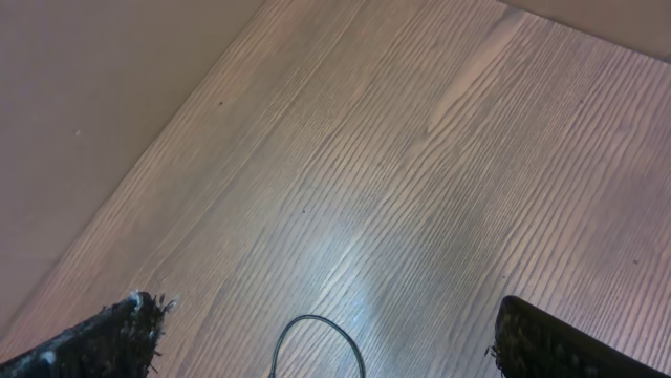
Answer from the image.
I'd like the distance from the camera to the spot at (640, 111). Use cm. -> Around 46.1cm.
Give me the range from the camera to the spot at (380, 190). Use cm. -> It's about 48.9cm away.
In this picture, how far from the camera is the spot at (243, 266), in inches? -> I'd estimate 19.3in.
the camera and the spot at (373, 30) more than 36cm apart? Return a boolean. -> true
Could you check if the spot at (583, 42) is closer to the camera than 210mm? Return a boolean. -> false
